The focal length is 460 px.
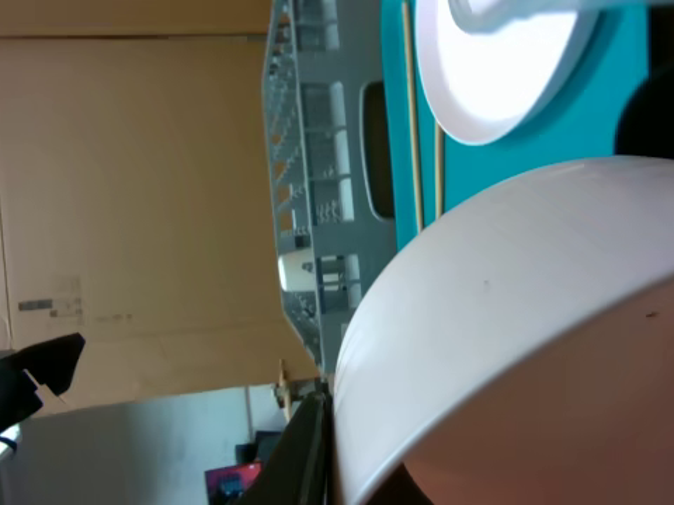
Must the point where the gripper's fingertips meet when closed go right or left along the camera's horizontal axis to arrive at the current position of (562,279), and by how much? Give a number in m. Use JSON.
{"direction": "right", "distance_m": 0.029}

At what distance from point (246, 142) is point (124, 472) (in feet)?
9.13

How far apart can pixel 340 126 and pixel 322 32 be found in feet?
0.34

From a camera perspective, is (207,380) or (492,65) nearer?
(492,65)

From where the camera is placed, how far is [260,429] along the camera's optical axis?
3118 mm

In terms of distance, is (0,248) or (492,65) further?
(0,248)

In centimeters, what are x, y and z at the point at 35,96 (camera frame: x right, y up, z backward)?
(-63.7, 33.1, -94.8)

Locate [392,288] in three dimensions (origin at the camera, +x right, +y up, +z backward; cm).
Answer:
(1.0, -0.7, -8.4)

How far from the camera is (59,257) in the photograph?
964 mm

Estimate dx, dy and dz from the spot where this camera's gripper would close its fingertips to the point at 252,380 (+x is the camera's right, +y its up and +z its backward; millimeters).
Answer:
(-197, -266, -969)

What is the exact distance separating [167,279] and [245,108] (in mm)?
427

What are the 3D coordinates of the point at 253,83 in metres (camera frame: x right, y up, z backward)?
(-0.193, 0.391, -1.048)

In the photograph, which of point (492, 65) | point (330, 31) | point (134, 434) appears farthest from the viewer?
point (134, 434)

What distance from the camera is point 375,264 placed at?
19.77 inches

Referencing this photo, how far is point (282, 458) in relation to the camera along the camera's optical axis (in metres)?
0.07

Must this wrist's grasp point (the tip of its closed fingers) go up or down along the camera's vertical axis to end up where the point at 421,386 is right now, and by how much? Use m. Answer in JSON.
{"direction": "up", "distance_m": 0.017}

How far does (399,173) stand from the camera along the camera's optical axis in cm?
47.0

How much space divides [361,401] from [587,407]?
8.7cm

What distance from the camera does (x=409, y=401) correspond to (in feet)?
0.19

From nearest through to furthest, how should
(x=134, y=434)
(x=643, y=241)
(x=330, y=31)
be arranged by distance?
(x=643, y=241) < (x=330, y=31) < (x=134, y=434)

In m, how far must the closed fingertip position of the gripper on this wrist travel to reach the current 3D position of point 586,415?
0.07

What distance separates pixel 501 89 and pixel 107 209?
0.92 metres

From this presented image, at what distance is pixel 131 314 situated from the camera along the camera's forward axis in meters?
1.00

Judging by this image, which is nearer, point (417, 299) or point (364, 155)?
point (417, 299)

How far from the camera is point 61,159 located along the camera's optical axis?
960 mm

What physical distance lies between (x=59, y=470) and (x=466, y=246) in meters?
3.57

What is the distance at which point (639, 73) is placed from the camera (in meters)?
0.20
